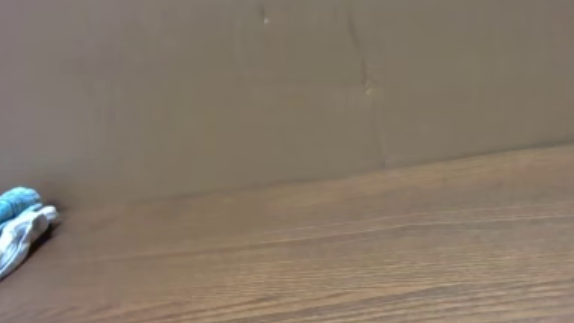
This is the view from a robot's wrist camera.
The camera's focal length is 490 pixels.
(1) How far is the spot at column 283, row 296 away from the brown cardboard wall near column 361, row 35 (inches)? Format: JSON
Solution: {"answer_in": 12.2}
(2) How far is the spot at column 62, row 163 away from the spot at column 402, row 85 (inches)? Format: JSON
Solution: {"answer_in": 21.2}
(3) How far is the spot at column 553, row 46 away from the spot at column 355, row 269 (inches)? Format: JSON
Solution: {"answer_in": 13.0}
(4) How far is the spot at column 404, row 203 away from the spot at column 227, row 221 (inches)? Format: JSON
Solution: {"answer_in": 9.0}
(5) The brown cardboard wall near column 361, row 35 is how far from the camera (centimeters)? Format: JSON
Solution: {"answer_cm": 56.9}
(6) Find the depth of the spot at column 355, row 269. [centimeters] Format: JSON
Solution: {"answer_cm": 45.2}
